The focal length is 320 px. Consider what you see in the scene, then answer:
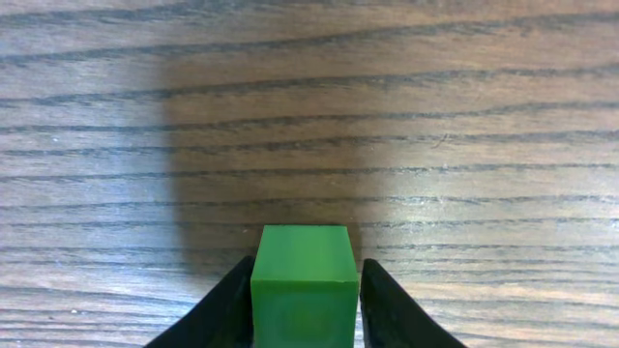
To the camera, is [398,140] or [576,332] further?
[576,332]

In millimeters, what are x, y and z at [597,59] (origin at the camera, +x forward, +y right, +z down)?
(83, 76, -31)

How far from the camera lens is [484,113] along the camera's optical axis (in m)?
0.088

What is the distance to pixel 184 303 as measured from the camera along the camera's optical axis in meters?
0.109

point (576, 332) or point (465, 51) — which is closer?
point (465, 51)

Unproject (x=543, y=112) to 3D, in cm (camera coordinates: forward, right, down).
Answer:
(8.8, 6.6, -1.8)

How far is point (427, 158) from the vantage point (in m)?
0.092

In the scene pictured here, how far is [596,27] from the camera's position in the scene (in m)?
0.080

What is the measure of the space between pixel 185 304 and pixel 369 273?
0.067 metres

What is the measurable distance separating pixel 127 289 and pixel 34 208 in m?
0.038

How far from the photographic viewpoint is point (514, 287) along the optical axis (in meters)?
0.107

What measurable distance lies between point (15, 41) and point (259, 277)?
0.087 m

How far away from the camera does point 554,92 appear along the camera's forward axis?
3.37 inches

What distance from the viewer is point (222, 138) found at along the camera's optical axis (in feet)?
0.295

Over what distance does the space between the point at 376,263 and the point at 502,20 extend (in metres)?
0.073

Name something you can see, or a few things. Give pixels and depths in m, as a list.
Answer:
- green cube (302,278): 0.075 m

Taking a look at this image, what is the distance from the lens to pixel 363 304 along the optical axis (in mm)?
87
